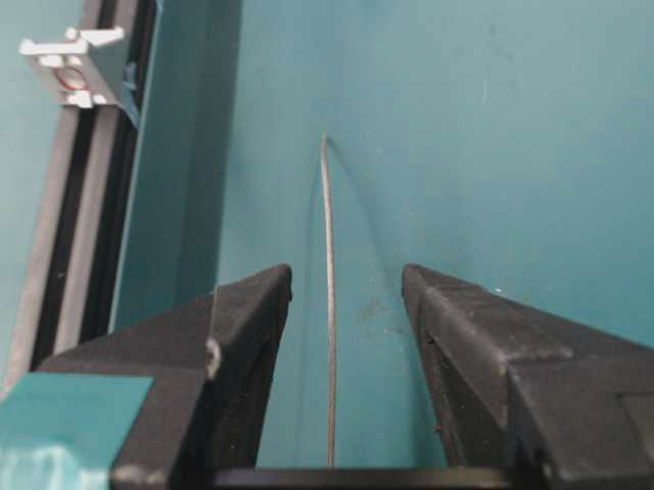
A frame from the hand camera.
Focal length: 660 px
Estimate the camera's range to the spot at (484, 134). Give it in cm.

Approximately 24.4 centimetres.

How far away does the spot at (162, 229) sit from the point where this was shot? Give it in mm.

Approximately 237 millimetres.

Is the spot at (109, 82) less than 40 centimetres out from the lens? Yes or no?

Yes.

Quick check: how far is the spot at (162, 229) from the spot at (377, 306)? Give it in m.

Approximately 0.081 metres.

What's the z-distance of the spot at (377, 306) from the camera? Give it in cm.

Approximately 22.3 centimetres.

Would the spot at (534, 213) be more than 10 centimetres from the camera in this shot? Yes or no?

Yes.

